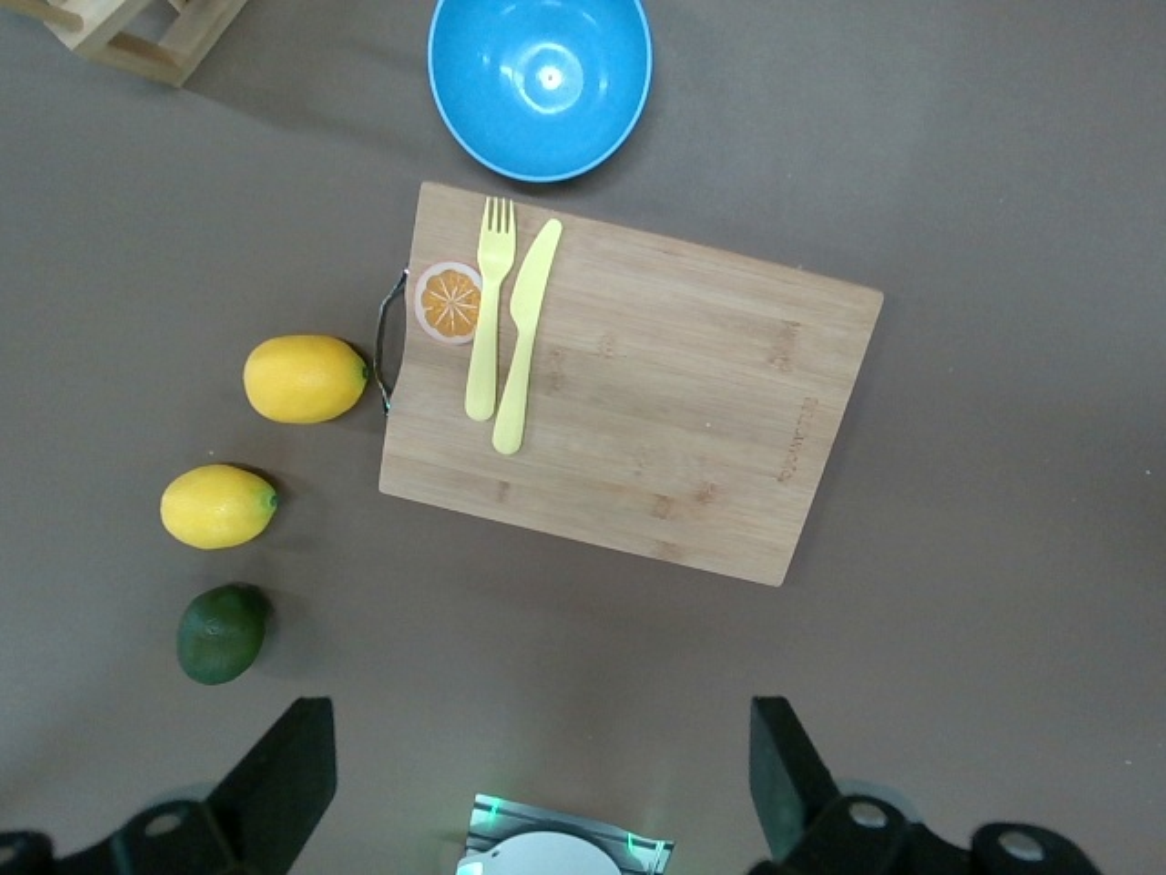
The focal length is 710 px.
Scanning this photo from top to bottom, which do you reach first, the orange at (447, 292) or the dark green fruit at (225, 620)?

The orange

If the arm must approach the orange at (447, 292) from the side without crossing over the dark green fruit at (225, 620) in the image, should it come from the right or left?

Right

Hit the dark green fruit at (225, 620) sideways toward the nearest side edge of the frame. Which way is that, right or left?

Left

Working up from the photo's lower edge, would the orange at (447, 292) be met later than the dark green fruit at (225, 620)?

Yes

